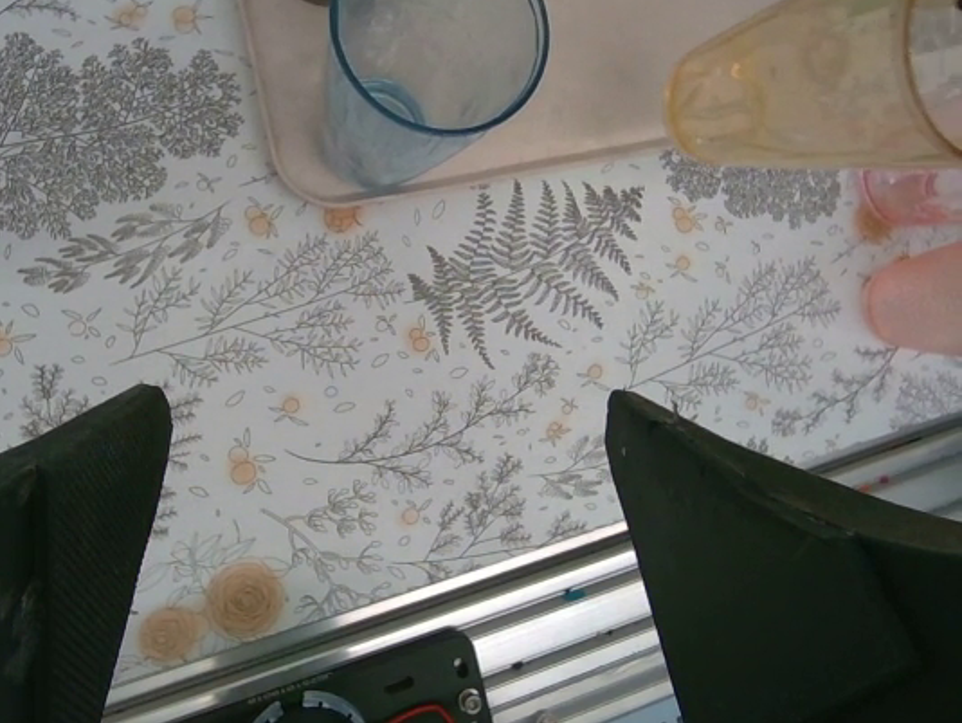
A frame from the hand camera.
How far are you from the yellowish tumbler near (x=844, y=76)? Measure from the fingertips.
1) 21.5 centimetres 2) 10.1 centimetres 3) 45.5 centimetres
1)
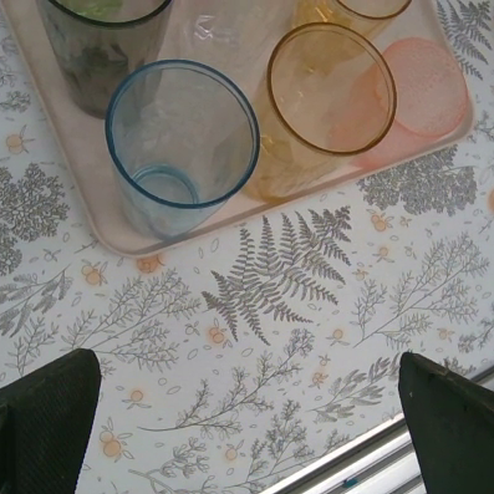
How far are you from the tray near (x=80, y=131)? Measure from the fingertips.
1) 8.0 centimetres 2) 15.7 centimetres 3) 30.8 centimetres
3)
